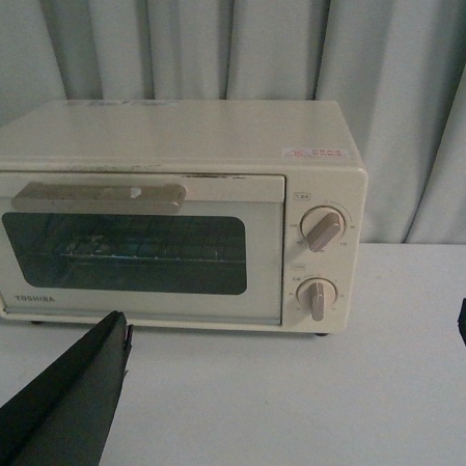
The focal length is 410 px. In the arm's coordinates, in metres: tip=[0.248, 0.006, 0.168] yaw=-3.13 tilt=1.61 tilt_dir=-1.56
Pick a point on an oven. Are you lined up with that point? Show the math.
Oven: pixel (155, 212)
Where the gripper would land if lowered vertically: below the image
Error right in the image ≈ -0.078 m
Error up in the image ≈ 0.204 m
Image right, in the arm's axes = (cos(yaw), sin(yaw)) = (cos(-3.13), sin(-3.13)) = (-1.000, -0.012)
Image up, in the arm's axes = (-sin(yaw), cos(yaw)) = (0.012, -1.000)
Move = error right · image right + error up · image up = -0.078 · (-1.000, -0.012) + 0.204 · (0.012, -1.000) = (0.080, -0.203) m
Target = tip + move = (0.248, 0.006) + (0.080, -0.203) = (0.328, -0.197) m
Distance to move = √(0.080² + (-0.203)²) = 0.218 m
Lined up (within 0.02 m)? 0.218 ≥ 0.02, so no
